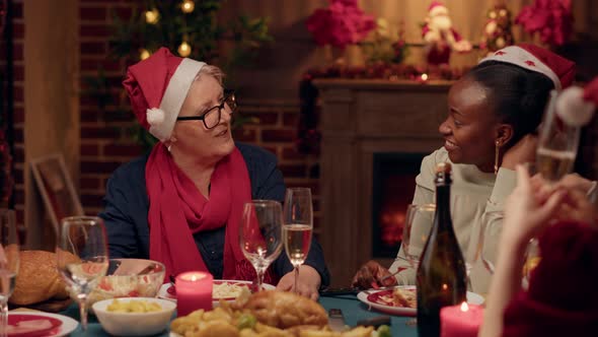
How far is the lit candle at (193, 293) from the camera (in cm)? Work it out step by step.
Edges: (186, 272), (186, 315)
Physical span ≈ 7.9 cm
Span in pixels = 315 - 272 = 43 px
Focal length ≈ 870 px
Distance = focal length × physical span / span in pixels = 870 × 7.9 / 43 = 159.8 cm
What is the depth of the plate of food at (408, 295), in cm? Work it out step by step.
Edges: (357, 298), (484, 298)
Physical span ≈ 25.7 cm
Span in pixels = 484 - 357 = 127 px
Distance = focal length × physical span / span in pixels = 870 × 25.7 / 127 = 176.1 cm
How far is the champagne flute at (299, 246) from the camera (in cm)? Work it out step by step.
Edges: (297, 187), (297, 292)
Physical span ≈ 20.7 cm
Span in pixels = 292 - 187 = 105 px
Distance = focal length × physical span / span in pixels = 870 × 20.7 / 105 = 171.5 cm
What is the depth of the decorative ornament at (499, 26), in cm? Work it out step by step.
Edges: (498, 0), (498, 49)
Physical span ≈ 24.9 cm
Span in pixels = 49 - 0 = 49 px
Distance = focal length × physical span / span in pixels = 870 × 24.9 / 49 = 442.1 cm
